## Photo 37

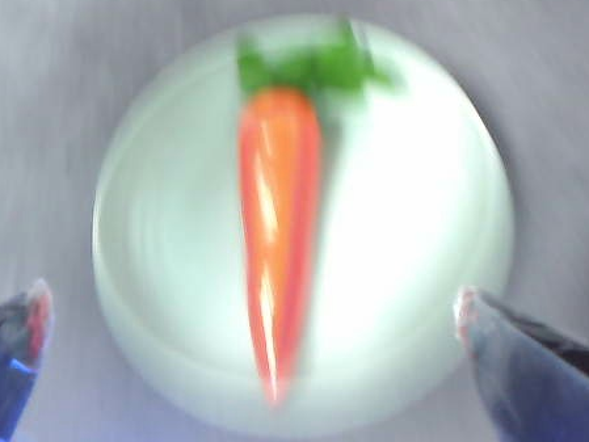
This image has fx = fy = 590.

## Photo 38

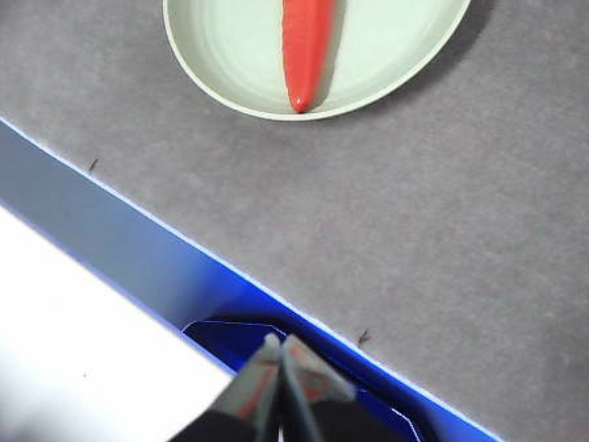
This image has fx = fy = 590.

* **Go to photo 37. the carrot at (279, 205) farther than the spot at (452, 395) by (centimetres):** 18.3
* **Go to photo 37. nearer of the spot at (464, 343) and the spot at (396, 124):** spot at (464, 343)
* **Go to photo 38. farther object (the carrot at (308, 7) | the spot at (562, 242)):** carrot at (308, 7)
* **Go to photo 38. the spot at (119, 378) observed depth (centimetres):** 36.0
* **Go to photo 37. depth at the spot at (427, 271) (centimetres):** 28.4
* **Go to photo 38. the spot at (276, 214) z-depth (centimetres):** 36.3
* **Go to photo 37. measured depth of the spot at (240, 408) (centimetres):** 28.6
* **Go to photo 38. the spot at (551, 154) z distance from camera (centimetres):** 32.9
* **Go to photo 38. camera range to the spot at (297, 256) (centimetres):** 35.2
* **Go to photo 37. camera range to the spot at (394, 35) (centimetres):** 32.4
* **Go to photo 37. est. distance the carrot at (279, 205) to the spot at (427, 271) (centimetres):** 7.6
